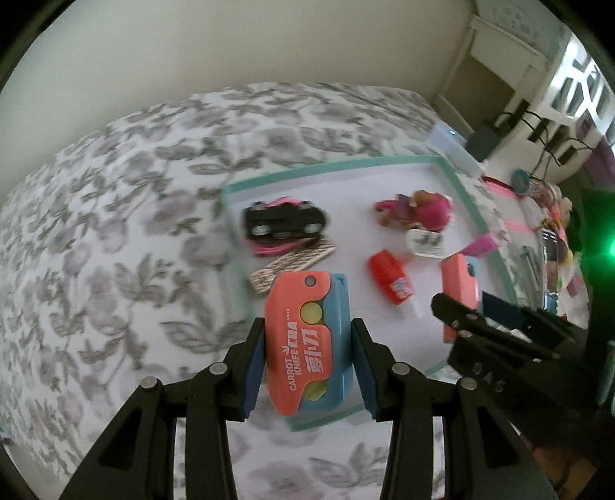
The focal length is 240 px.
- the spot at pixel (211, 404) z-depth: 6.0 centimeters
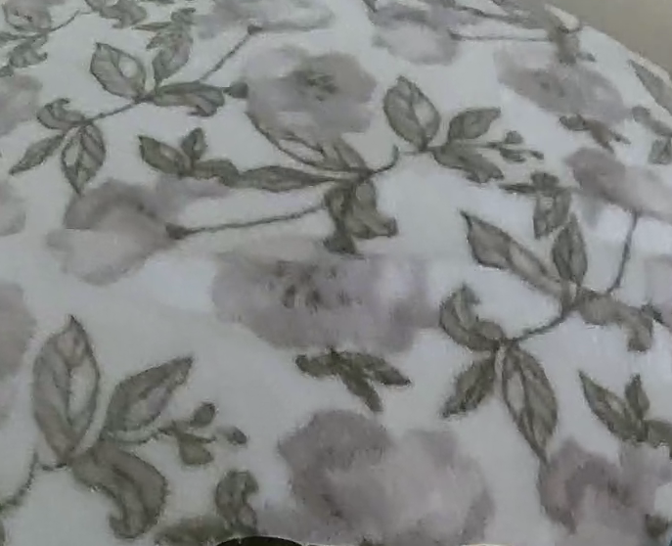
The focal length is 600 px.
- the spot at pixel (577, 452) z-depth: 18.5 centimeters
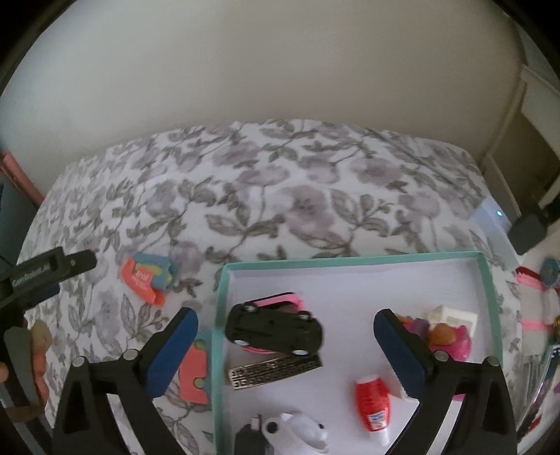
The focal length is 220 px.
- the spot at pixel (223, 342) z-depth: 16.7 centimeters
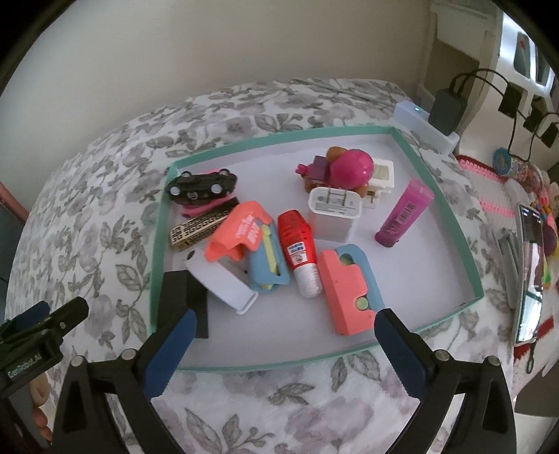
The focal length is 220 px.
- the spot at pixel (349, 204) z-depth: 15.7 centimeters
